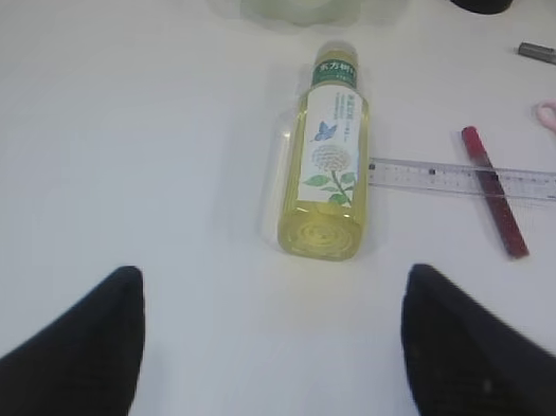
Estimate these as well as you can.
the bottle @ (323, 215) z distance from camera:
35.3 centimetres.
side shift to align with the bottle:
Right by 3.6 centimetres.
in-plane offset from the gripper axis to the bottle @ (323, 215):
Right by 3.6 centimetres and down by 8.6 centimetres.
